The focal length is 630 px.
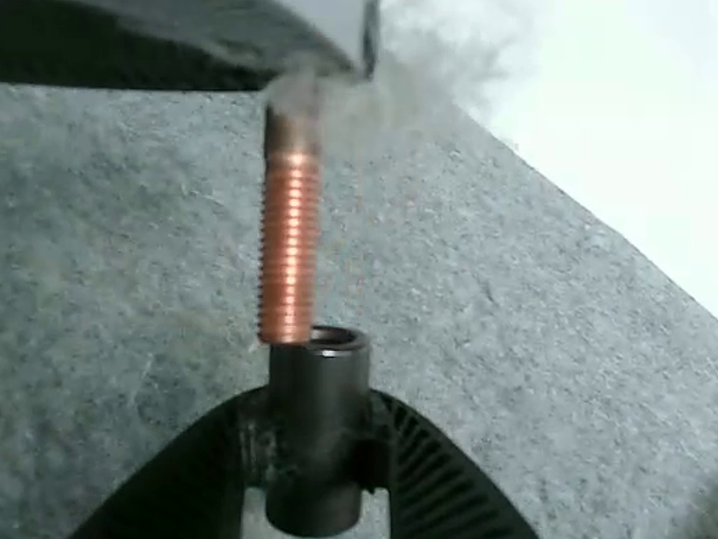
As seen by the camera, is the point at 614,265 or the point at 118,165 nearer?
the point at 118,165

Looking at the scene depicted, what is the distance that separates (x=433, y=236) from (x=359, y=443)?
255 millimetres

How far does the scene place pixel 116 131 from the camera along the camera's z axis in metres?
0.30

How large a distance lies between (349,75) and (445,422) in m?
0.19

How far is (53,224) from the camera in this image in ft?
0.81

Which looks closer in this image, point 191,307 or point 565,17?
point 191,307

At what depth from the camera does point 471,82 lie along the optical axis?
1.640 feet

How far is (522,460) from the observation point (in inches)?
10.46

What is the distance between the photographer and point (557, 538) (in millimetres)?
245

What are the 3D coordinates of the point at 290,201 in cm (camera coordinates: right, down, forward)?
(-1.3, -1.2, 11.5)

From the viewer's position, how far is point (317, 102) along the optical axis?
11.0cm

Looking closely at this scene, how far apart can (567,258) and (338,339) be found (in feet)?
1.06

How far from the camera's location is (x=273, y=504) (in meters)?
0.12

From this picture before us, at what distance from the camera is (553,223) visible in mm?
437

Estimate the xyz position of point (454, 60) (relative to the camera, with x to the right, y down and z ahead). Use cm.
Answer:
(7.5, -16.5, 50.3)

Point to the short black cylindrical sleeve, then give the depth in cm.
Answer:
[316, 379], 11.1 cm

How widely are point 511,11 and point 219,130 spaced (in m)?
0.25

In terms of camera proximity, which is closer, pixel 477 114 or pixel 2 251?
pixel 2 251
